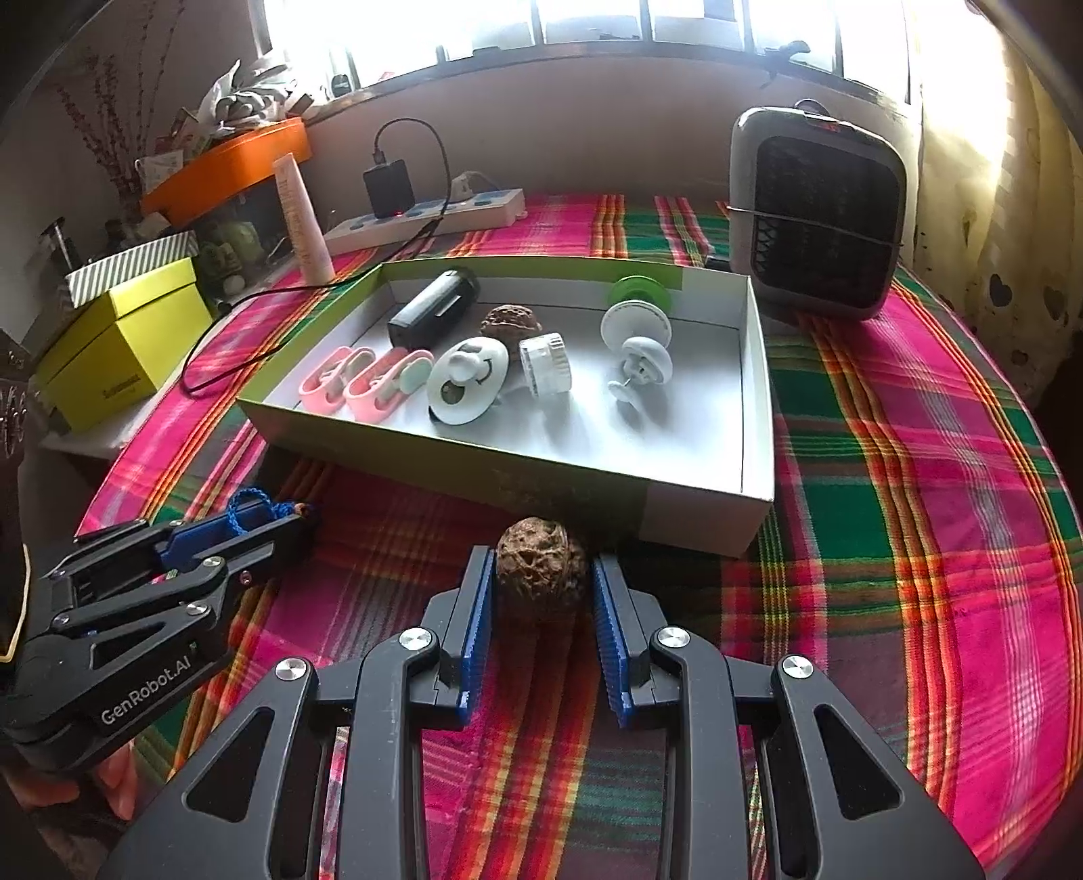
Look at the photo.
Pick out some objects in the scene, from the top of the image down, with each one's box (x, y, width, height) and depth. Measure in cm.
black power adapter: [363, 152, 53, 67], 37.9 cm
pink tube: [272, 154, 63, 132], 32.5 cm
white power strip: [324, 189, 203, 66], 36.4 cm
white cardboard box: [240, 257, 534, 299], 15.5 cm
green round plastic cap: [609, 276, 62, 38], 19.5 cm
white plastic hook: [607, 336, 66, 67], 17.1 cm
pink clip: [299, 347, 77, 69], 19.4 cm
pink clip: [345, 348, 90, 76], 18.8 cm

